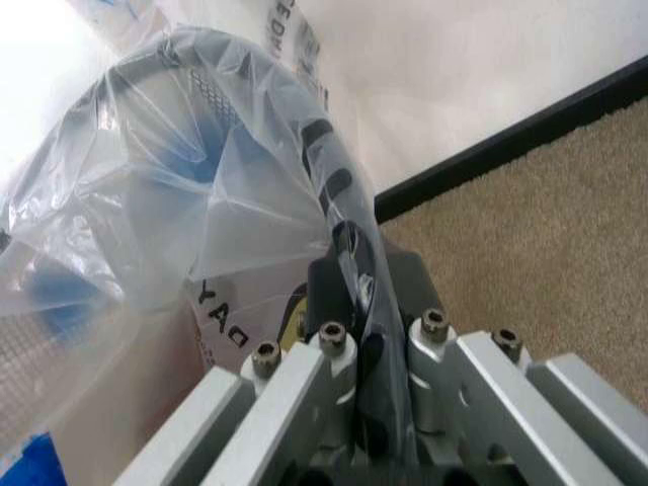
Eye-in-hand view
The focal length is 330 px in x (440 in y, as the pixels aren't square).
### From the camera's point of view, is the point at (x=553, y=138) more than 22 cm away? Answer yes or no.
Yes

### From the camera's point of view, which is nearer: the point at (x=569, y=107) or the point at (x=133, y=26)? Reply in plain English.
The point at (x=133, y=26) is in front.

### In this picture, how far from the camera is the point at (x=573, y=57)? Reply in plain English.
I'd say 38.2 cm.

### Checking: how far is the point at (x=16, y=45) from my camera right now? Reply in plain English.
Somewhere near 38.8 cm.

### From this vantage point, how far off is the point at (x=320, y=67)? Reply in plain English.
Roughly 40.2 cm.

### From the viewpoint of this shot, is the point at (x=577, y=36) under 20 cm away? Answer yes or no.
No

### How far does the point at (x=133, y=26) sit from the point at (x=553, y=138)? Reply in plain English.
My estimate is 53.6 cm.

